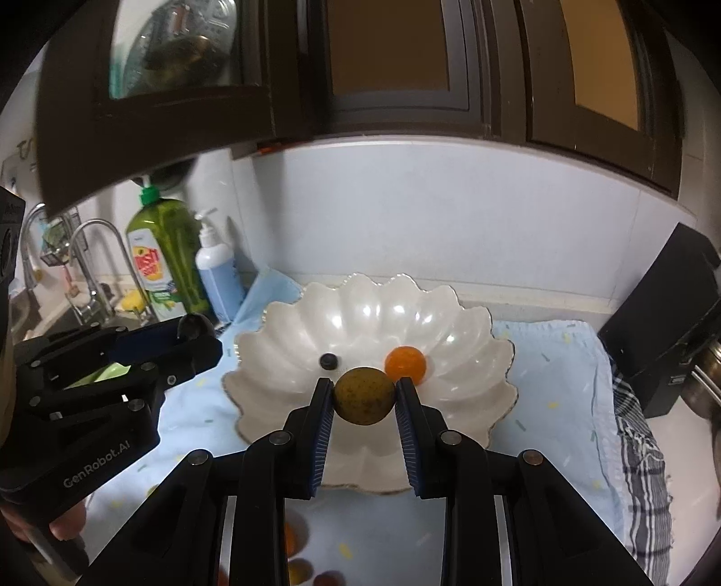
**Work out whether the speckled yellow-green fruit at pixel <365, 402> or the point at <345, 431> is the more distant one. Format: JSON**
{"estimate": "point at <345, 431>"}

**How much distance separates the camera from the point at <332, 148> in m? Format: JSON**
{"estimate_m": 0.298}

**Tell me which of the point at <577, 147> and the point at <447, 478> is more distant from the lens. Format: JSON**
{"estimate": "point at <577, 147>"}

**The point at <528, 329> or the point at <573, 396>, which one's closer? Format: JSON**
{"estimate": "point at <573, 396>"}

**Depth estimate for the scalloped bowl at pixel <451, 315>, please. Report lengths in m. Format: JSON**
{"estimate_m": 0.329}

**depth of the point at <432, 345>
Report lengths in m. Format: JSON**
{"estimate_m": 0.332}

